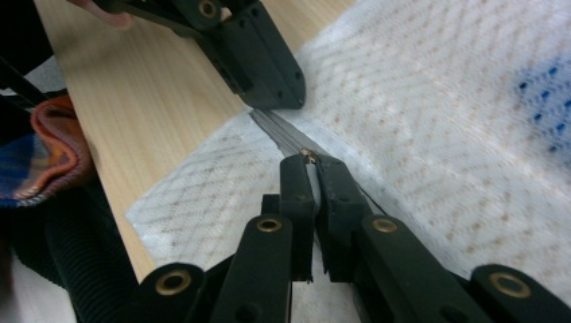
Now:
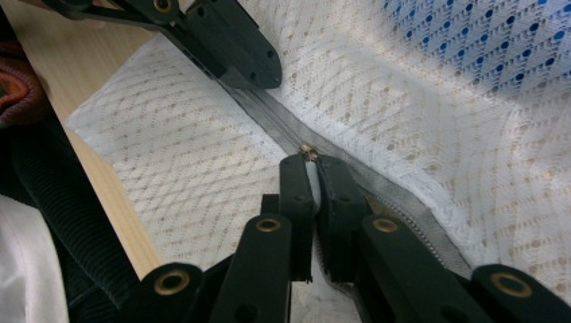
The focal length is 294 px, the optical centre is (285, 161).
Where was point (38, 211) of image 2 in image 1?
[65, 292]
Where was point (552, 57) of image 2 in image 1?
out of view
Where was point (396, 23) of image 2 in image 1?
[550, 147]
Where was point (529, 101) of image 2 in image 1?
out of view
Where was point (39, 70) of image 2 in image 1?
[89, 134]
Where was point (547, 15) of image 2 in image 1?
out of view
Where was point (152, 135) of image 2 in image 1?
[221, 238]
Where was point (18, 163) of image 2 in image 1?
[52, 237]
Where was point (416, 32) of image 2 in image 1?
out of view
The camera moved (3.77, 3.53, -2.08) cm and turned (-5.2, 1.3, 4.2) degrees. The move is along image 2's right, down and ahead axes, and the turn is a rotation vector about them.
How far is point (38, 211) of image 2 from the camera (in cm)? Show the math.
Match in image 1: (65, 292)
Lens distortion: small
Without the rotation = (65, 292) rotated by (5.2, -1.3, -4.2) degrees = (72, 278)
Disparity in y = 278 - 211 = 67 px
Pixels from centre = 278 - 161 = 117 px
Depth = (focal length · move down - pixels from centre · move ahead) / disparity = (294 · 3.53 - 117 · (-2.08)) / 67 = (1037.82 - (-243.36)) / 67 = 1281.18 / 67 = 19.1 cm
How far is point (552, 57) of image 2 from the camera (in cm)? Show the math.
Match in image 1: out of view, so can't triangulate
Depth by eye ≈ 9.2 cm
